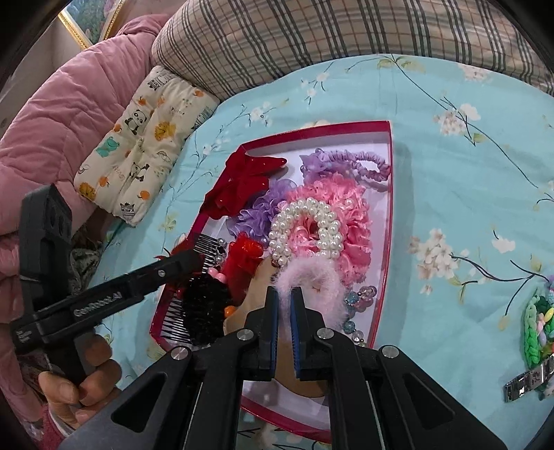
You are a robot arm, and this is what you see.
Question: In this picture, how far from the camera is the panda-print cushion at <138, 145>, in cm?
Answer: Approximately 44.2 cm

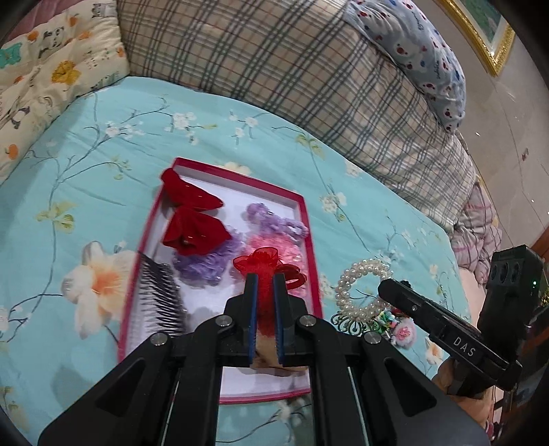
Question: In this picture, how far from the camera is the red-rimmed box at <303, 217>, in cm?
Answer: Approximately 32.6 cm

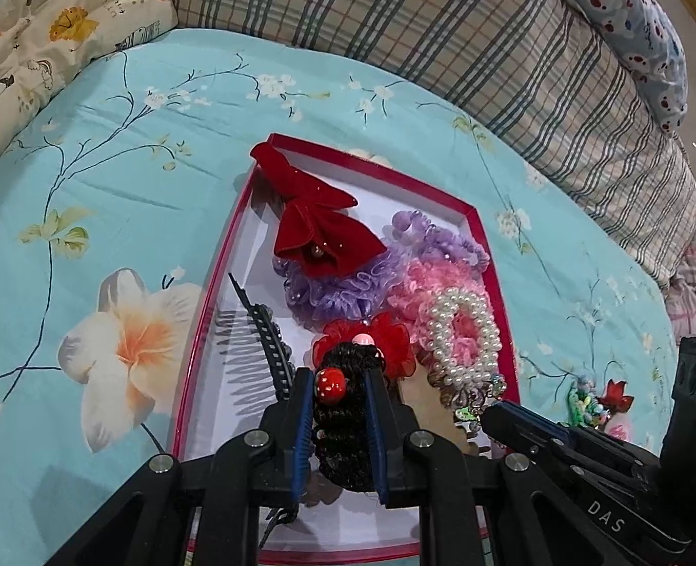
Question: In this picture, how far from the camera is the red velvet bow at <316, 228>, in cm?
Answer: Approximately 17.7 cm

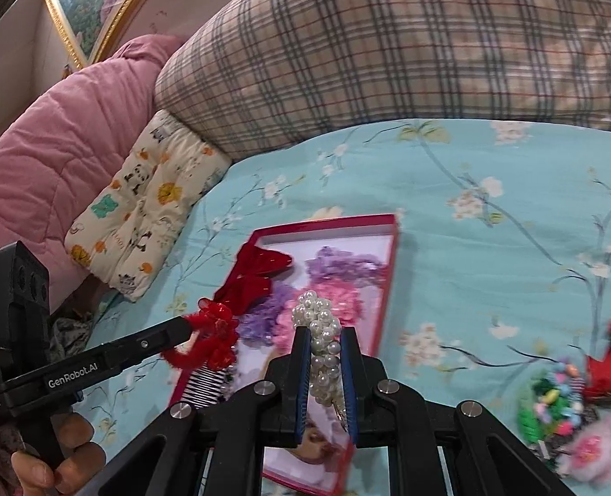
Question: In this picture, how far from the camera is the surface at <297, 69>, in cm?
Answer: Approximately 40.3 cm

